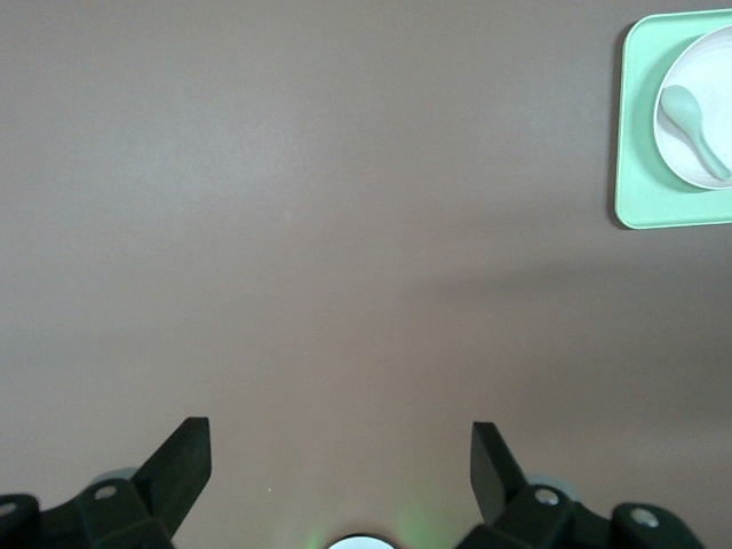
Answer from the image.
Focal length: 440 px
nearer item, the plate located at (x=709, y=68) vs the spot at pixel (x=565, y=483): plate located at (x=709, y=68)
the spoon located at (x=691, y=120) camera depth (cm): 57.0
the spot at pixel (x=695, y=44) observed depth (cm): 55.1
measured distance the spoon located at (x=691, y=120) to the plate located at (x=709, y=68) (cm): 6.6
